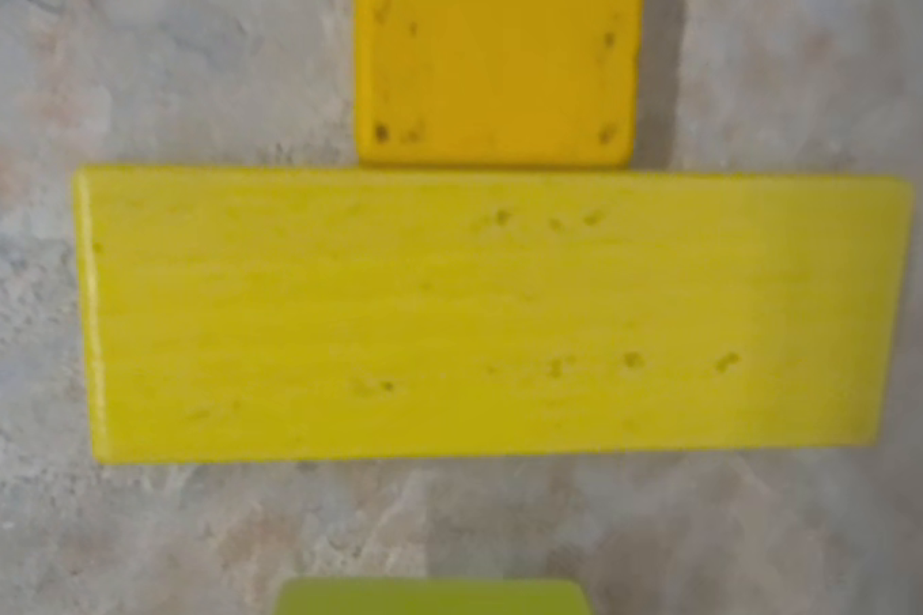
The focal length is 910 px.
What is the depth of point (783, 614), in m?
0.14
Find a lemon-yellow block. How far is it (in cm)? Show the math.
Location: (310, 314)
Opposite edges: (82, 314), (895, 314)
Size in pixels = 895 − 82 = 813 px
True size ≈ 9.2 cm
Distance = focal length × true size ÷ size in pixels = 910 × 9.2 ÷ 813 = 10.3 cm
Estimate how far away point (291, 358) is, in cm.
10.0
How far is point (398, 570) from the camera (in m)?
0.13
